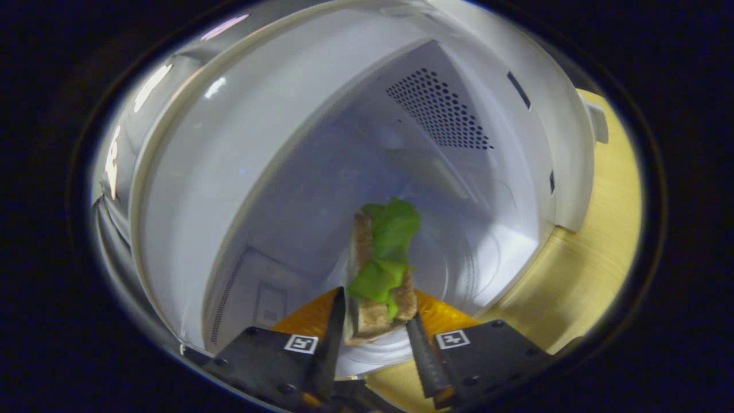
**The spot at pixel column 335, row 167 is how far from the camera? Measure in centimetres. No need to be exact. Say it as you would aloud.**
twenty-eight centimetres

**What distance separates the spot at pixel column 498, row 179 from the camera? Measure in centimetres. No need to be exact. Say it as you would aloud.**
nine centimetres

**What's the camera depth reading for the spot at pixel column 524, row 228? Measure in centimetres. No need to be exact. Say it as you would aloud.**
eleven centimetres

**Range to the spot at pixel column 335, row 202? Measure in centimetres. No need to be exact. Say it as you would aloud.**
thirty centimetres

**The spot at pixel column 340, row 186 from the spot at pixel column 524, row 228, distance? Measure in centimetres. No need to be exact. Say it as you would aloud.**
twenty-six centimetres

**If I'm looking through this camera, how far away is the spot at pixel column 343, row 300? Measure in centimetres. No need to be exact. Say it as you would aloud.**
twelve centimetres

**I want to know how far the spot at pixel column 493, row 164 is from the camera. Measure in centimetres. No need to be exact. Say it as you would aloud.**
eight centimetres

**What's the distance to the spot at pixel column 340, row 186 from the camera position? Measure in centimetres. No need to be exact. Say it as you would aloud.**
twenty-nine centimetres

